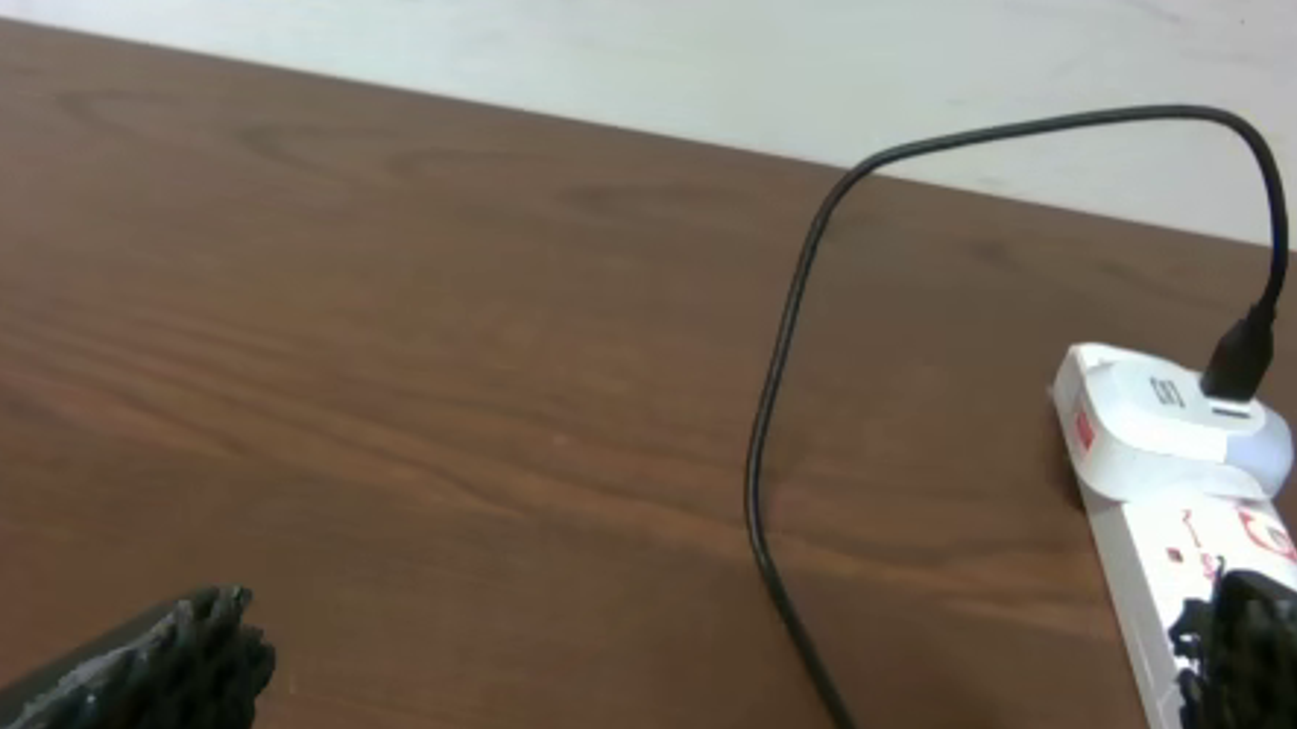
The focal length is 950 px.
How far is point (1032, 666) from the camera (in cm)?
28.7
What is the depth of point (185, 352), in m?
0.371
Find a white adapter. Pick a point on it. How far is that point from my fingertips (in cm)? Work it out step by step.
Where the fingertips would meet: pixel (700, 674), depth ~ 9.5 cm
White adapter: pixel (1175, 452), depth ~ 31.8 cm
Forward = object depth - fingertip depth = 31.8 - 9.5 = 22.3 cm
Right of the fingertips ~ 15.9 cm
Down from the fingertips ~ 0.8 cm
Straight-line distance = sqrt(forward**2 + right**2 + down**2) = sqrt(22.3**2 + 15.9**2 + 0.8**2) = 27.4 cm
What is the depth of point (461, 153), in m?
0.551
